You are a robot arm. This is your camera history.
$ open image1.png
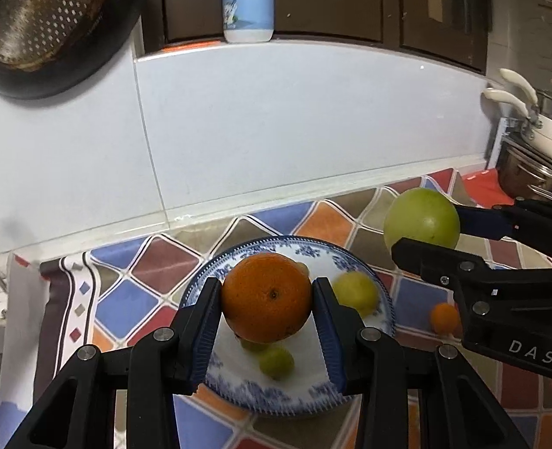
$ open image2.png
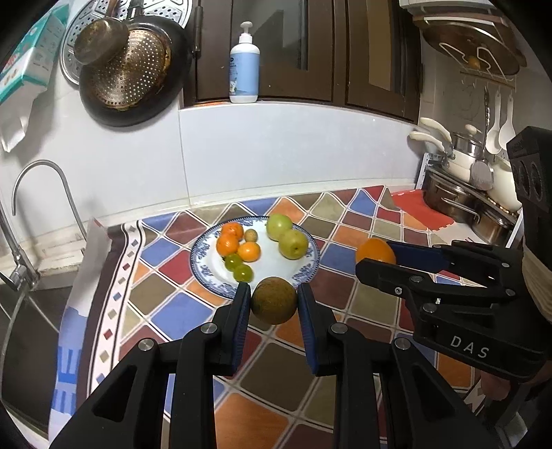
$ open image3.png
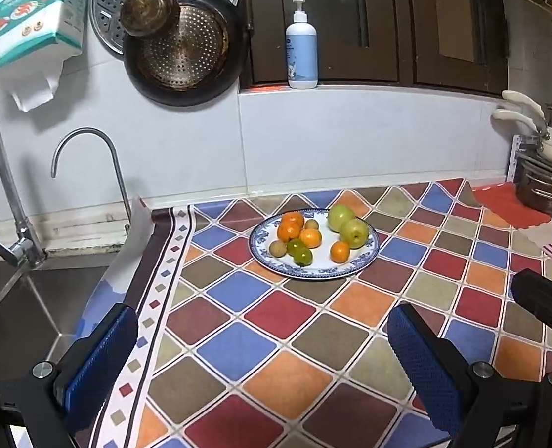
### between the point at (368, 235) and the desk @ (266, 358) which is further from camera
the point at (368, 235)

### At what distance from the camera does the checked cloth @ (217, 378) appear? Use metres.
0.285 meters

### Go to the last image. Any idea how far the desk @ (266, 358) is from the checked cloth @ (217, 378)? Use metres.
0.058 meters

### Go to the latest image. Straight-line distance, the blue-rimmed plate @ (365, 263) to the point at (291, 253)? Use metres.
0.116 meters

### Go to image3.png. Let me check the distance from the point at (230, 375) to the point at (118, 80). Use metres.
0.536 meters

